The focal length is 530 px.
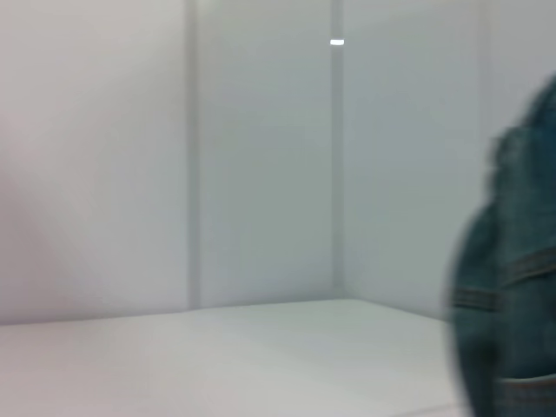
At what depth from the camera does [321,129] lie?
1172 millimetres

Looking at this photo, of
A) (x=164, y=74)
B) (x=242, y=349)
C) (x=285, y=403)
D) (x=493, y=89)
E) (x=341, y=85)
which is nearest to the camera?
(x=285, y=403)

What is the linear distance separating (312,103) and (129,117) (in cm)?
39.8

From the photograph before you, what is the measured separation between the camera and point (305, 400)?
21.28 inches

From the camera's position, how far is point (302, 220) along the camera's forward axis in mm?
1154

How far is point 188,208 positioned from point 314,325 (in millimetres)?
336

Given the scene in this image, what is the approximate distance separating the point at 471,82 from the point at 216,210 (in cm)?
52.1

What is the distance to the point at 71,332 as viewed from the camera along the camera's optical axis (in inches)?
32.79

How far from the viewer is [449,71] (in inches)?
36.63

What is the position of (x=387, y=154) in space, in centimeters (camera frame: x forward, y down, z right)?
(106.1, -11.5, 23.0)

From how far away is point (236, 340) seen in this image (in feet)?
2.565

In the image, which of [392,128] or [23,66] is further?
[392,128]

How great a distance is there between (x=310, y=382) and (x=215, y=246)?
1.655 ft

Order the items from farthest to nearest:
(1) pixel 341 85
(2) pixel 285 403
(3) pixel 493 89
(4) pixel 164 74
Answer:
(1) pixel 341 85, (4) pixel 164 74, (3) pixel 493 89, (2) pixel 285 403

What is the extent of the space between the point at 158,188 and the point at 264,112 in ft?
0.906

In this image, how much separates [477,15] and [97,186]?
71.3 centimetres

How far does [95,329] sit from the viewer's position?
0.849 metres

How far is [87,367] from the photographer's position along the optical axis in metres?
0.642

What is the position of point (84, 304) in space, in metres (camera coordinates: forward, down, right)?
(0.950, 0.166, -0.334)

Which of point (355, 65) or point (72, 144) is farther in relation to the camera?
point (355, 65)

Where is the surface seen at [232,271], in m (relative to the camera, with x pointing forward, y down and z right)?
(1.080, 0.123, -0.081)

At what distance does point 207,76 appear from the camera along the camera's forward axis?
104.7cm
